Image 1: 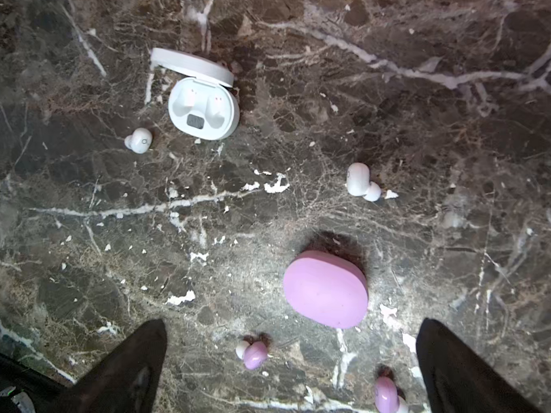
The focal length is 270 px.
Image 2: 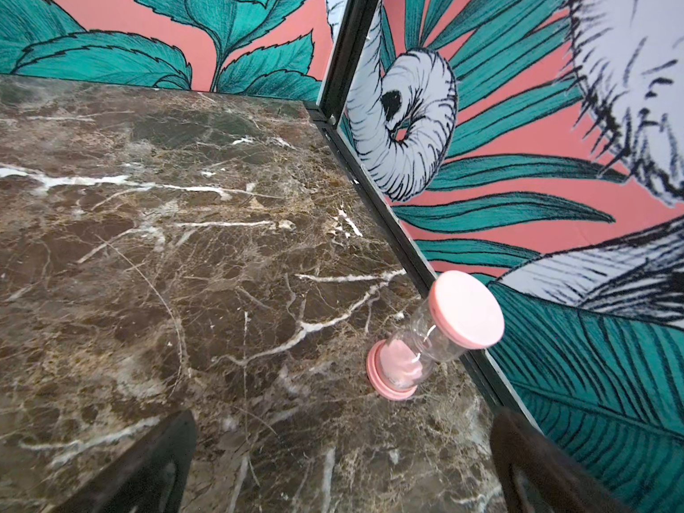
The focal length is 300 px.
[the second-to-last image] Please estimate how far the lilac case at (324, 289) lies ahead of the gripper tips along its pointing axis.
70 mm.
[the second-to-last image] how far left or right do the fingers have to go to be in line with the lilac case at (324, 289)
25 mm right.
